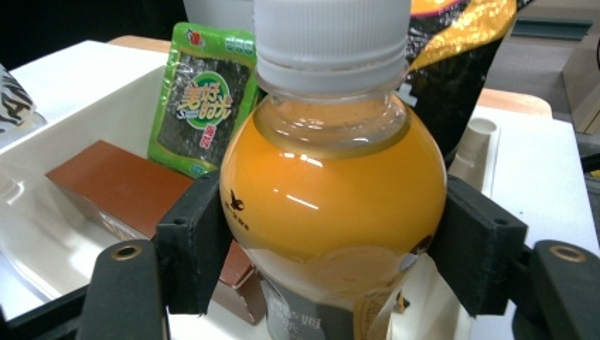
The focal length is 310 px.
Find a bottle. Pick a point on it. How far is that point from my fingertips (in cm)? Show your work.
Where the fingertips would meet: pixel (323, 193), depth: about 11.2 cm
Bottle: pixel (334, 170), depth: about 6.4 cm
Forward = object depth - fingertip depth = 6.4 - 11.2 = -4.8 cm
Right of the fingertips: about -0.2 cm
Down from the fingertips: about -0.8 cm
Distance = sqrt(forward^2 + right^2 + down^2) = sqrt((-4.8)^2 + (-0.2)^2 + (-0.8)^2) = 4.9 cm
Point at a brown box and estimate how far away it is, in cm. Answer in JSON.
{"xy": [123, 190], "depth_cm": 20.5}
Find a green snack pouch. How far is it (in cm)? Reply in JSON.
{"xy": [208, 92], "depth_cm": 26.2}
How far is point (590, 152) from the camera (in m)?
1.122
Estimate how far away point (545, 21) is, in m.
1.045
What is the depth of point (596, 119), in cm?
116.3
